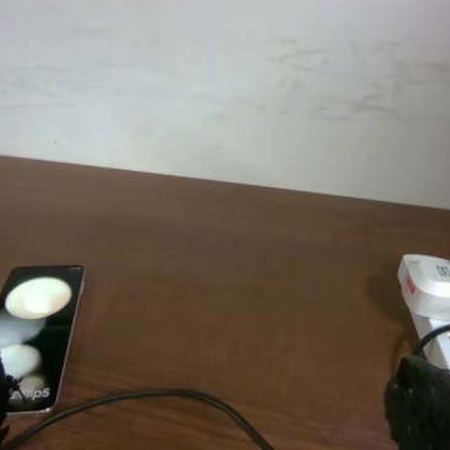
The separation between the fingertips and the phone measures 28 cm.
